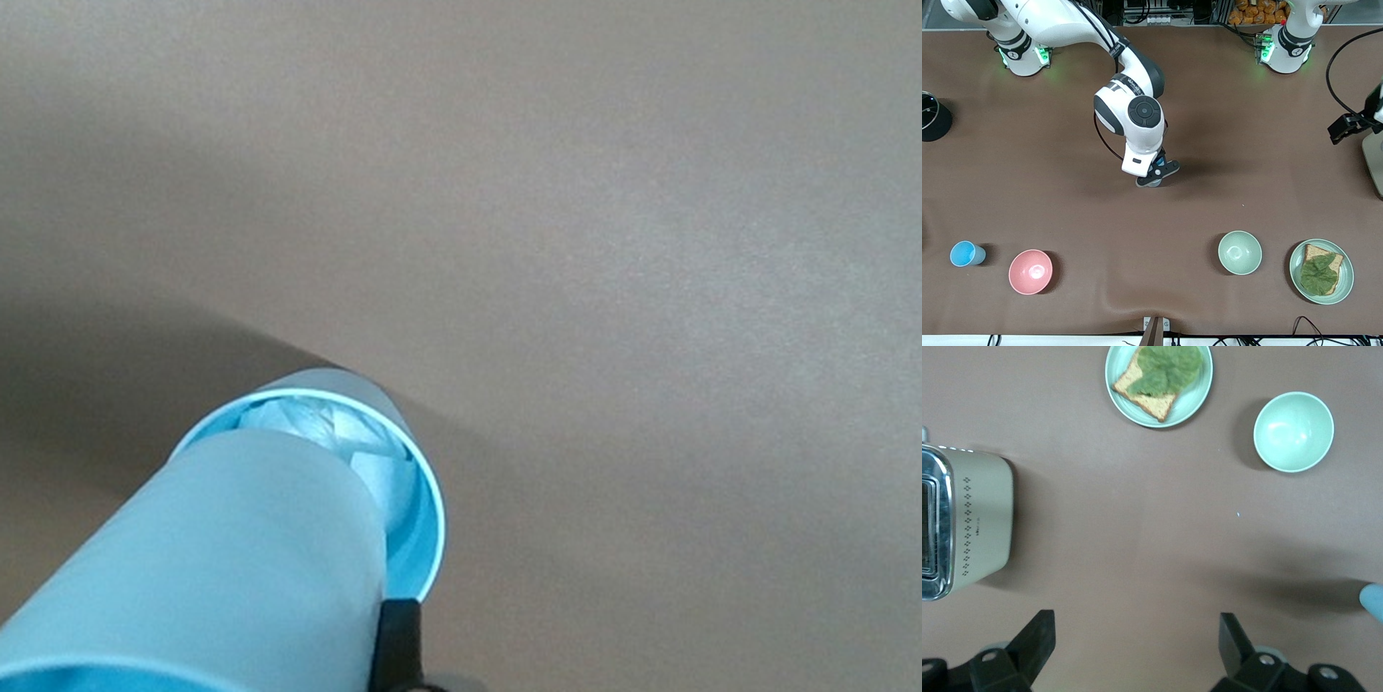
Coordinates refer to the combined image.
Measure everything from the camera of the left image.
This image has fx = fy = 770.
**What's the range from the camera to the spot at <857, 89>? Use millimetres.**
272 millimetres

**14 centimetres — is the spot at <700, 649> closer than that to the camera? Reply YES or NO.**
NO

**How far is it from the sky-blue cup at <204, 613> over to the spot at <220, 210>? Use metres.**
0.187 metres

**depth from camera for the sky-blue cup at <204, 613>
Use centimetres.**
10.4 centimetres

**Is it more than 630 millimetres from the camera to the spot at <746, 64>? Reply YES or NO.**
NO

